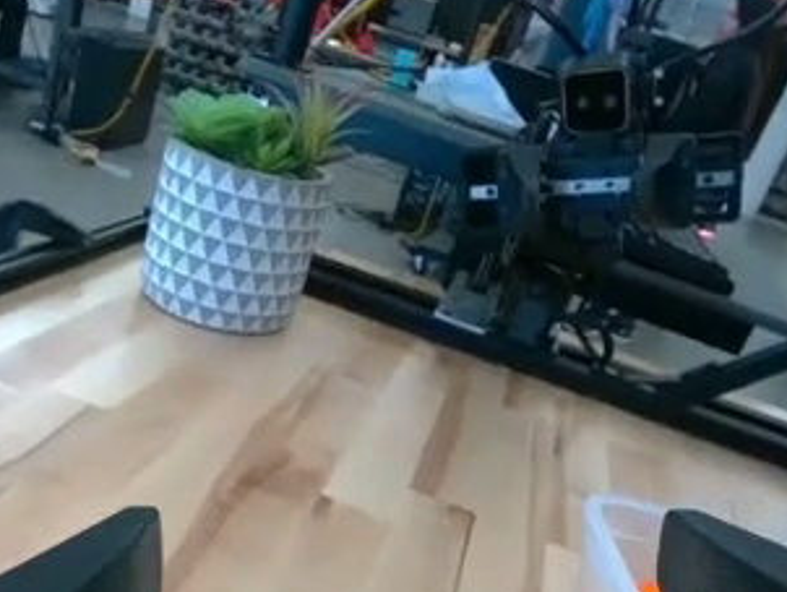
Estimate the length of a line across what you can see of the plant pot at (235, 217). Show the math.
True span ≈ 11.2 cm
Edge pixels: (149, 223), (308, 262)
Span in the image = √((308 − 149)² + (262 − 223)²) = 164 px
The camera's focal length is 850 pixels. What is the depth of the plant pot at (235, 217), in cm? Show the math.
Depth = focal length × true span ÷ span in the image = 850 × 11.2 ÷ 164 = 58.0 cm
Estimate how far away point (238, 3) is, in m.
3.684
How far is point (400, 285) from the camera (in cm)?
69.2
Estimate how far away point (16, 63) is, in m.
4.177
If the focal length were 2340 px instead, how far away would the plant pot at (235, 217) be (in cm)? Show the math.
Depth = focal length × true span ÷ span in the image = 2340 × 11.2 ÷ 164 = 159.8 cm
